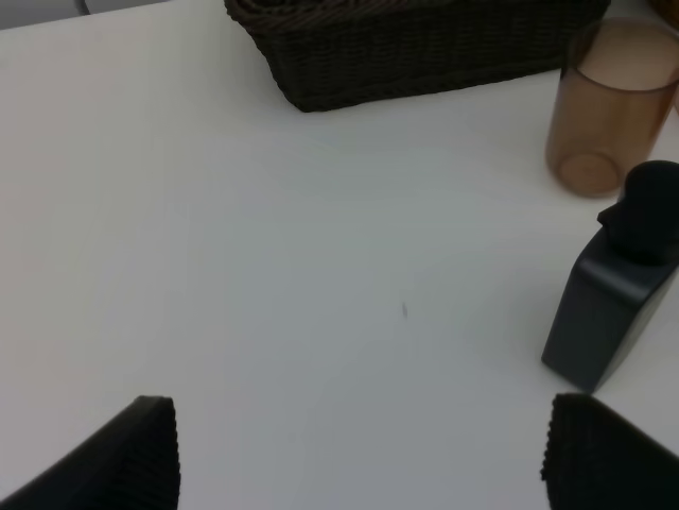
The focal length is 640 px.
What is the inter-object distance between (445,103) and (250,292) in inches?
8.61

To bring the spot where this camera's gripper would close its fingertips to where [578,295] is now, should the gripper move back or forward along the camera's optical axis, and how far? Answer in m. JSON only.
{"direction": "forward", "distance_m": 0.172}

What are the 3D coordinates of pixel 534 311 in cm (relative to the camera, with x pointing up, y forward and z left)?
(-3.1, 38.5, -11.2)

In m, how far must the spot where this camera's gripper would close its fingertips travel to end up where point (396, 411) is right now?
0.23

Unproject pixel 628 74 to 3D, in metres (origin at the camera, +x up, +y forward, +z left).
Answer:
(0.115, 0.405, -0.176)

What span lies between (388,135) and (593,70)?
145 millimetres

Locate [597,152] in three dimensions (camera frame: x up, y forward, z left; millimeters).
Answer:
(65, 393, -153)

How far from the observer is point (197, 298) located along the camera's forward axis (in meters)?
0.40

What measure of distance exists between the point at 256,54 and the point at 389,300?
0.26m

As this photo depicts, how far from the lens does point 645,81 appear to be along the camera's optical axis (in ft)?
1.31

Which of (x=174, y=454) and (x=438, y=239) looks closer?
(x=174, y=454)

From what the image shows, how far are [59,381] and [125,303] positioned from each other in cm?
5.8

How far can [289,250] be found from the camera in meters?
0.42

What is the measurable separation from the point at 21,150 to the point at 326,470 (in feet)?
1.07

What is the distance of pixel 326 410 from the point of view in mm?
352

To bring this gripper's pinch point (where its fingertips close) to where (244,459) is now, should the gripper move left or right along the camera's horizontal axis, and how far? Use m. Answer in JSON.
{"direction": "left", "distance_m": 0.056}

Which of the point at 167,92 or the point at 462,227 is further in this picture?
the point at 167,92

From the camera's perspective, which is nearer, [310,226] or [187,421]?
[187,421]

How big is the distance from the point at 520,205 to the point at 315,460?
0.22 meters

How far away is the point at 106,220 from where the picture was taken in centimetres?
43.5

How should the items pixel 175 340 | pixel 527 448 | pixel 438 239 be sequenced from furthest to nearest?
pixel 438 239
pixel 175 340
pixel 527 448

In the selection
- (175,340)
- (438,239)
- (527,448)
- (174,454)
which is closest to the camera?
(174,454)

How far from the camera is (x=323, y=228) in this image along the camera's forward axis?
42.8 cm

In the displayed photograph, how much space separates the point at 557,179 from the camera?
17.06 inches

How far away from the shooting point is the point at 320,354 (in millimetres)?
372

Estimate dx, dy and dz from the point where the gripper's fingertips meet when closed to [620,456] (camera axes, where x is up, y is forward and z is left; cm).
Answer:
(0.1, -2.8, -3.7)

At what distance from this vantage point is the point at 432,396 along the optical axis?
35.5 centimetres
